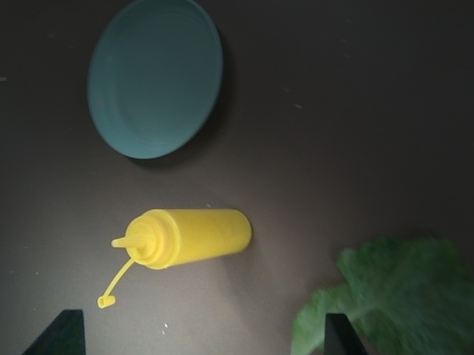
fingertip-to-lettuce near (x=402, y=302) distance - 0.24 m.
